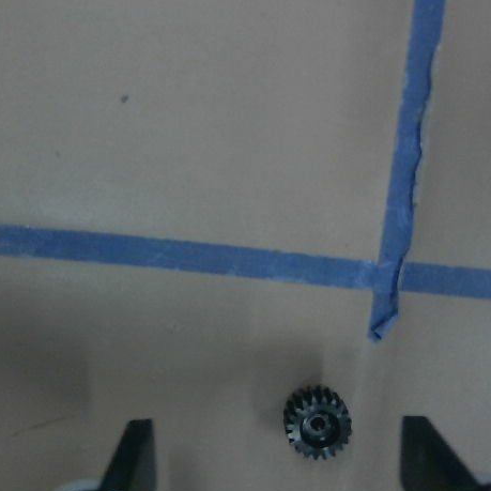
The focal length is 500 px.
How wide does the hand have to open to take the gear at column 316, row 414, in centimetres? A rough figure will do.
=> 2
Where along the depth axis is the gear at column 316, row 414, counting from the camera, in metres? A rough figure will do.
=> 0.16
